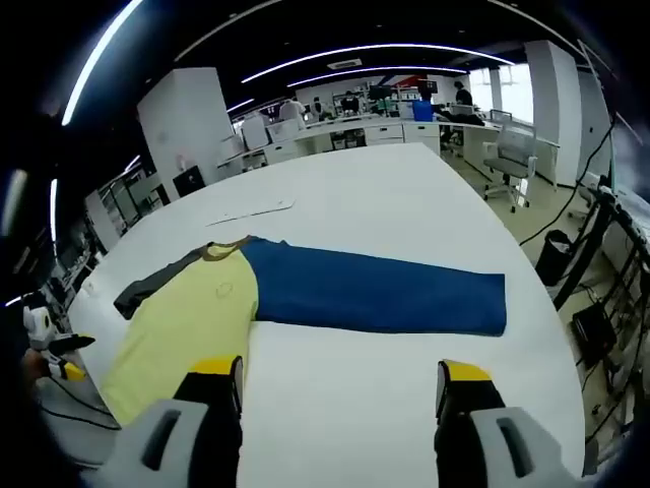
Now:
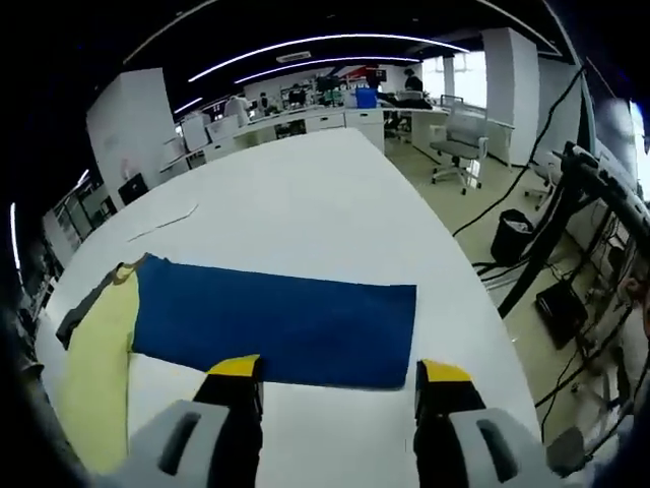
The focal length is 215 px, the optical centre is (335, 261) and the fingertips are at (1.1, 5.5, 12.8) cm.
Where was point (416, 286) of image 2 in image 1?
[504, 275]
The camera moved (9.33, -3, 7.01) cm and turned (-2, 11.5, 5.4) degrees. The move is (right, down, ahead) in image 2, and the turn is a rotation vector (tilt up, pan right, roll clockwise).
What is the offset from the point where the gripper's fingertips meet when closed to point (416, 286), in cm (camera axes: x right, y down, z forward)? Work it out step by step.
In image 1: (504, 275)
Lens distortion: large, but it has little effect on this depth
With the camera's turn undone = (504, 275) rotated by (2, -11.5, -5.4) degrees = (443, 254)
Disparity in y = 254 - 286 = -32 px
Pixels from centre = 254 - 261 = -7 px
Depth = (focal length * move down - pixels from centre * move ahead) / disparity = (215 * (-3) - (-7) * 7.01) / (-32) = (-645 - (-49.07)) / (-32) = -595.93 / (-32) = 18.6 cm
Right of the camera ≈ 7.4 cm
Down from the camera ≈ 2.3 cm
Offset = (right, down, depth) - fingertips = (7.4, 2.3, 18.6) - (1.1, 5.5, 12.8) = (6.3, -3.2, 5.8) cm
Between the fingers? no
